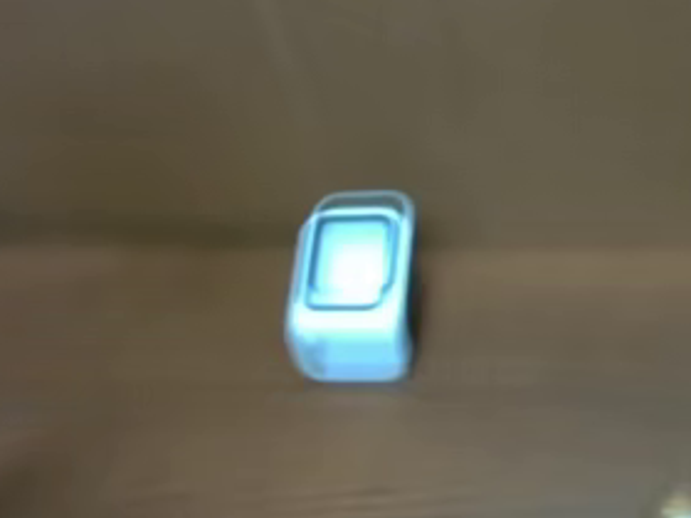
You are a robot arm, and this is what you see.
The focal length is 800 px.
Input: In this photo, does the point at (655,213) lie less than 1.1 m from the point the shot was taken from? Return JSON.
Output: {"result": true}
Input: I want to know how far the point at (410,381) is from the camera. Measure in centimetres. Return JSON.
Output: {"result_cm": 64.8}
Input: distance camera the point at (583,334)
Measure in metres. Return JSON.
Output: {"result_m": 0.634}
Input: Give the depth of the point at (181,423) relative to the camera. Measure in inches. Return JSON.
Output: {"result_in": 27.0}
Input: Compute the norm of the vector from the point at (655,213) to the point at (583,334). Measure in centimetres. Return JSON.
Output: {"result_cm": 12.4}
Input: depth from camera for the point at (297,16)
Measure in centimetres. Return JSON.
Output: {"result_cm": 63.9}
